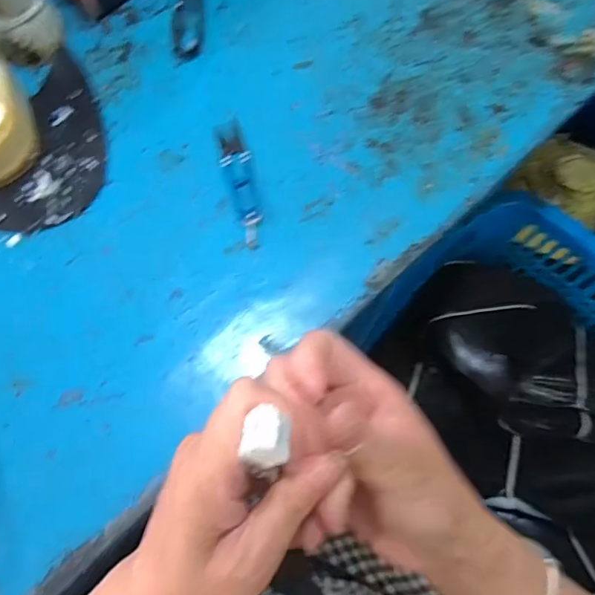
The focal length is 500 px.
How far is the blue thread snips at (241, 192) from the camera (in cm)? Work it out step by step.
Opposite edges: (219, 126), (258, 246)
Real size: about 10.6 cm
Size in pixels = sqrt((258 - 219)^2 + (246 - 126)^2) = 126 px
Distance from the camera = focal length * real size / size in pixels = 500 * 10.6 / 126 = 42.1 cm
